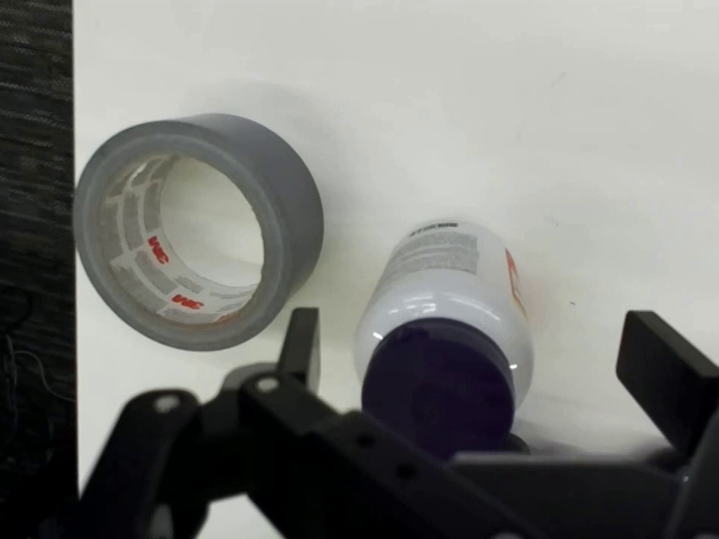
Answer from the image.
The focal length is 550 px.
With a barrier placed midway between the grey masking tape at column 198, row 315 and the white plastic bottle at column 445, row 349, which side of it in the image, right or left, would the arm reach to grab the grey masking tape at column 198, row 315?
left
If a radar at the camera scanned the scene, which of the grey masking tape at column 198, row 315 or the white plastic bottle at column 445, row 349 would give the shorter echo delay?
the white plastic bottle
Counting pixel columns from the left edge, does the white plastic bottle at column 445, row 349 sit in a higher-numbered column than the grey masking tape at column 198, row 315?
yes
